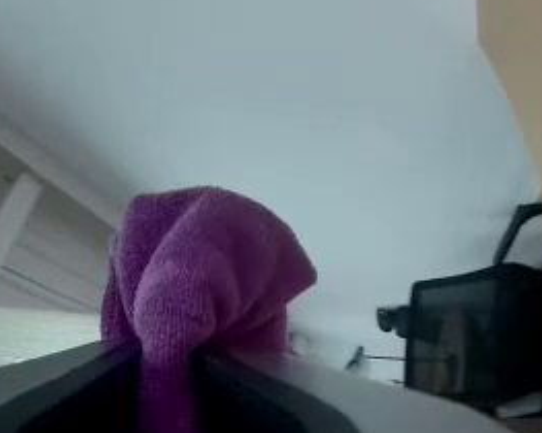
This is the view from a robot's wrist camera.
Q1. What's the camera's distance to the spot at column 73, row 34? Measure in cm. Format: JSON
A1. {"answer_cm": 68.5}

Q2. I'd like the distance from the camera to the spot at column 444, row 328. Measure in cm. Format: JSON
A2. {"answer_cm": 112.4}

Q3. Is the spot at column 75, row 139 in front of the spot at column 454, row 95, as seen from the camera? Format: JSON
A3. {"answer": false}

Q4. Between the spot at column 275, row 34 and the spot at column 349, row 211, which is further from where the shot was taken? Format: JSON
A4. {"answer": "spot at column 349, row 211"}

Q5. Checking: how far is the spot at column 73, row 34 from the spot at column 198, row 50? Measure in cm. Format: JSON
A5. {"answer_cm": 38.4}

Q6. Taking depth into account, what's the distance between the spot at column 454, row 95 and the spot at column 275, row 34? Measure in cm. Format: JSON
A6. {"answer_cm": 50.5}

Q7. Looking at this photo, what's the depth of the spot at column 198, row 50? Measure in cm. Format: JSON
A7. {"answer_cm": 74.8}

